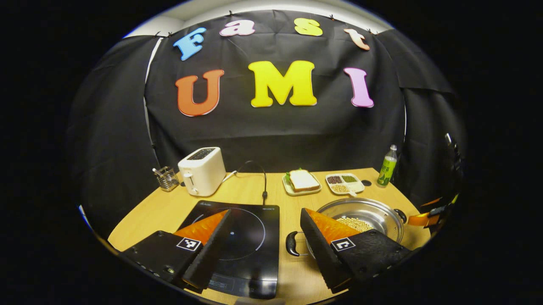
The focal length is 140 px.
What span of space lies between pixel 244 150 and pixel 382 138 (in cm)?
81.6

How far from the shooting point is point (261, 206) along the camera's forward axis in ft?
1.18

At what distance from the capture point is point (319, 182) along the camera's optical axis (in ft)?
1.54

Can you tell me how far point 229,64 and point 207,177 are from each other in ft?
2.05

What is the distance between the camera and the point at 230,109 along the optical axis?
61.1 cm

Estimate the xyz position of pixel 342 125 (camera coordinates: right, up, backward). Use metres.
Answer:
(0.376, 0.174, -0.616)

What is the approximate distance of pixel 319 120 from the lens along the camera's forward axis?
2.023 feet

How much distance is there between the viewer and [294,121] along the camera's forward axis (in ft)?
2.05

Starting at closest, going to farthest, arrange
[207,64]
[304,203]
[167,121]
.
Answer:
[304,203] < [207,64] < [167,121]

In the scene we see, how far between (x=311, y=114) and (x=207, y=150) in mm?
521

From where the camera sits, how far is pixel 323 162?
69.3 centimetres

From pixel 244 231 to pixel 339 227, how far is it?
0.802 ft

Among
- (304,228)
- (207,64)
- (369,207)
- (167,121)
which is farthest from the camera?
(167,121)

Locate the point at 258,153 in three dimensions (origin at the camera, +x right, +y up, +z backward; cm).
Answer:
(-5.8, 0.9, -68.0)

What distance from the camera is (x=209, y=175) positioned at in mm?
458

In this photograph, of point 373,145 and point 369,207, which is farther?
point 373,145

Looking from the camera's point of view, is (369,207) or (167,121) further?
(167,121)

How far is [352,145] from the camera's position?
652mm

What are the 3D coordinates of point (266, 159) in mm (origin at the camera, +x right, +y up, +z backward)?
(-20, -28, -692)

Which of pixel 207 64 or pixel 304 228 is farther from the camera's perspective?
pixel 207 64

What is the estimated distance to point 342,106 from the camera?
1.915 feet

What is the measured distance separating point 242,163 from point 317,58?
766mm

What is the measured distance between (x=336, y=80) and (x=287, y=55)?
0.29m
